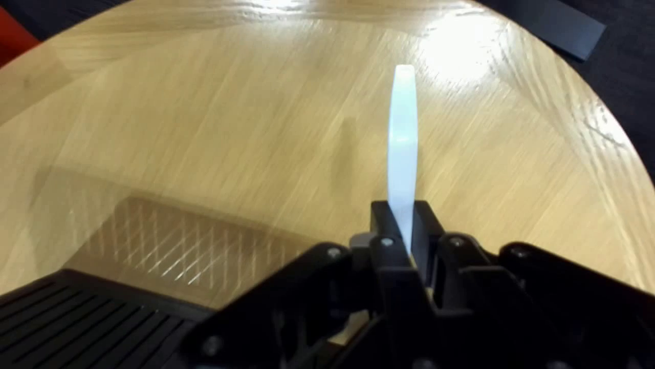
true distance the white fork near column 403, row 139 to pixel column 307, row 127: 0.103m
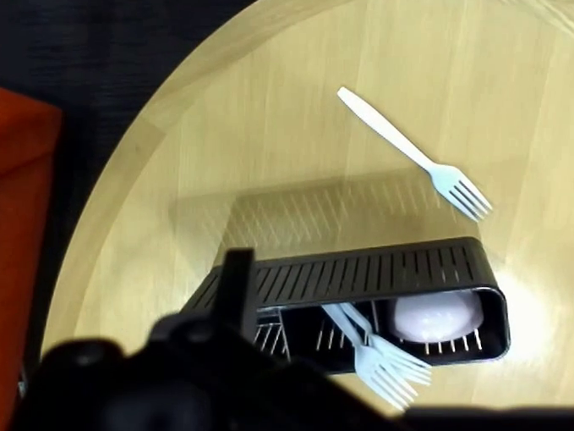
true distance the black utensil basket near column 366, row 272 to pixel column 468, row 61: 0.192m
